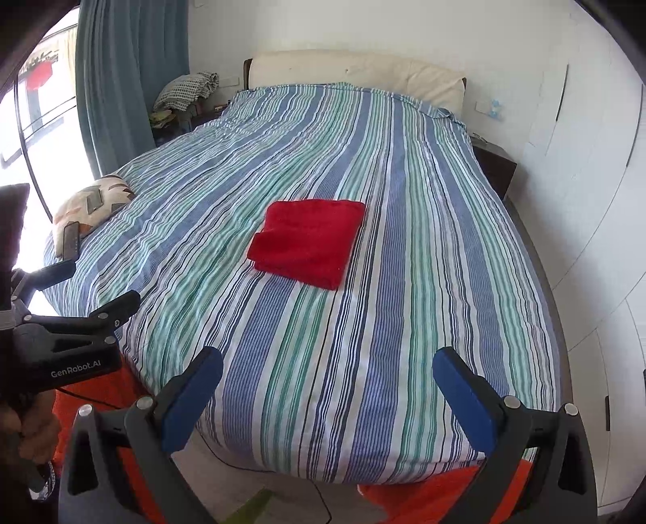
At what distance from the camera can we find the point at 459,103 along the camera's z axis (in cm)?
119.7

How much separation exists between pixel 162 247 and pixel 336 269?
0.419 metres

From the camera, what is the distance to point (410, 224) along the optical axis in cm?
57.7

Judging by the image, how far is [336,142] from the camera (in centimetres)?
101.2

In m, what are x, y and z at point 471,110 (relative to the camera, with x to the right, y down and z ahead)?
(1.089, -1.251, 1.330)

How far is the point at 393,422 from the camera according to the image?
294mm

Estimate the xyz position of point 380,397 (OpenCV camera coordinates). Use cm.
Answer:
(7.6, 17.2, 31.7)

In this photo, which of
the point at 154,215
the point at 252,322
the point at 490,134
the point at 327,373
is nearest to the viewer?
the point at 327,373

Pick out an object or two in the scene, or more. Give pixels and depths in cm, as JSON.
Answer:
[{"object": "red garment", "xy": [309, 242], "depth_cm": 49.4}, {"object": "striped bed", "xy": [424, 282], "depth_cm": 46.3}]

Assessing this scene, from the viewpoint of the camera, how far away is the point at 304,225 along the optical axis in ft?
1.768

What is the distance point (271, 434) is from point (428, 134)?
148.2cm

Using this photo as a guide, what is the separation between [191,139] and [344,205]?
3.756 feet

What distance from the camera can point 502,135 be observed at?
135.7 centimetres

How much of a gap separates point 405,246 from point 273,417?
427 mm

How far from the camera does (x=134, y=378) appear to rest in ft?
1.149

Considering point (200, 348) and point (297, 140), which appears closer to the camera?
point (200, 348)

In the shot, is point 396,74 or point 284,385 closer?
point 284,385

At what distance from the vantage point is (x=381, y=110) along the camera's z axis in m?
1.213
